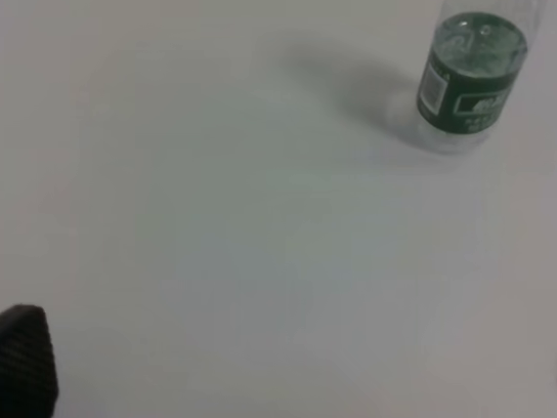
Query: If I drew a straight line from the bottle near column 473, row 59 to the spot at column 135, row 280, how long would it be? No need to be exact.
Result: About 0.23 metres
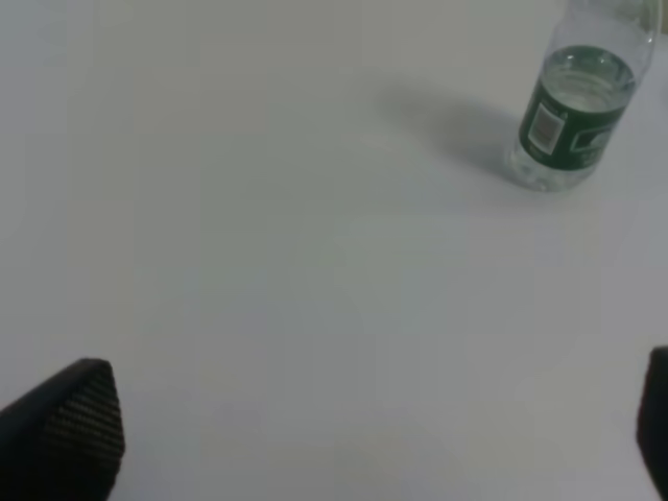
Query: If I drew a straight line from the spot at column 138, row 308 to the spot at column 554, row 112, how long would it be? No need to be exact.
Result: About 0.26 metres
